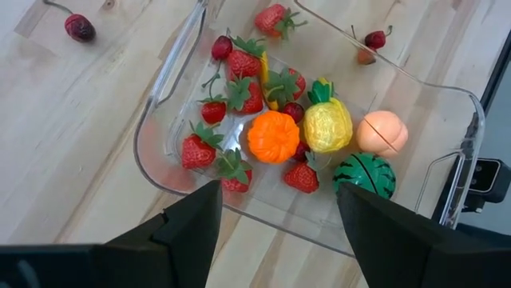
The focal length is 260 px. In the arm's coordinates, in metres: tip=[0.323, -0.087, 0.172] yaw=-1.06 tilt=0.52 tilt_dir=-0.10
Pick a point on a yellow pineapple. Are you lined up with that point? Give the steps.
Yellow pineapple: at (328, 124)
Going straight down, the gripper lands at: (217, 176)
Gap right in the image ≈ 0.098 m
Gap up in the image ≈ 0.050 m
Image right, in the arm's axes = (cos(yaw), sin(yaw)) = (cos(-1.06), sin(-1.06)) = (0.489, -0.872)
Image up, in the arm's axes = (-sin(yaw), cos(yaw)) = (0.872, 0.489)
Move = gap right × image right + gap up × image up = 0.098 × (0.489, -0.872) + 0.050 × (0.872, 0.489) = (0.092, -0.061) m
Target = tip + move = (0.323, -0.087) + (0.092, -0.061) = (0.415, -0.148) m
Length of the move = √(0.092² + (-0.061)²) = 0.110 m
Lined up (within 0.02 m)? 0.110 ≥ 0.02, so no
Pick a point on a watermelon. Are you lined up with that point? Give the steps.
Watermelon: at (365, 174)
Going straight down, the gripper lands at: (217, 176)
Gap right in the image ≈ 0.131 m
Gap up in the image ≈ 0.002 m
Image right, in the arm's axes = (cos(yaw), sin(yaw)) = (cos(-1.06), sin(-1.06)) = (0.489, -0.872)
Image up, in the arm's axes = (-sin(yaw), cos(yaw)) = (0.872, 0.489)
Move = gap right × image right + gap up × image up = 0.131 × (0.489, -0.872) + 0.002 × (0.872, 0.489) = (0.066, -0.113) m
Target = tip + move = (0.323, -0.087) + (0.066, -0.113) = (0.389, -0.200) m
Length of the move = √(0.066² + (-0.113)²) = 0.131 m
Lined up (within 0.02 m)? 0.131 ≥ 0.02, so no
